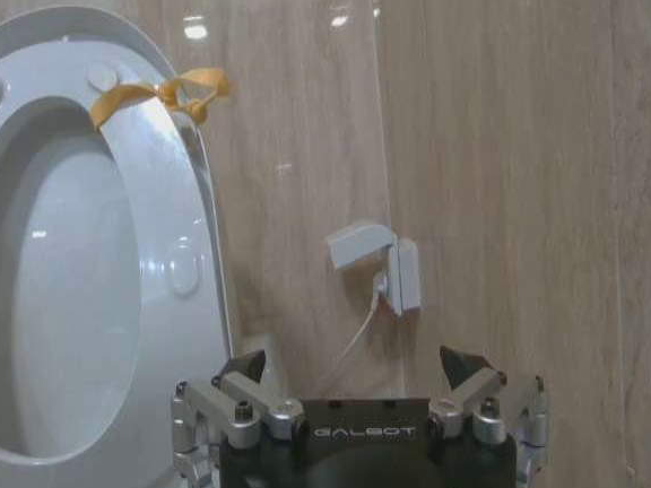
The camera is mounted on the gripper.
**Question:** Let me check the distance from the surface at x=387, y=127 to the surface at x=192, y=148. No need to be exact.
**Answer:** About 427 mm.

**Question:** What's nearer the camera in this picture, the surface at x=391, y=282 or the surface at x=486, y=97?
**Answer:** The surface at x=486, y=97.

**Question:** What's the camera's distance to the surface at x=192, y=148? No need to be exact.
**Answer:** About 423 mm.

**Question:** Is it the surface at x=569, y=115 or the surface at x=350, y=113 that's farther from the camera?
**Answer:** The surface at x=350, y=113.

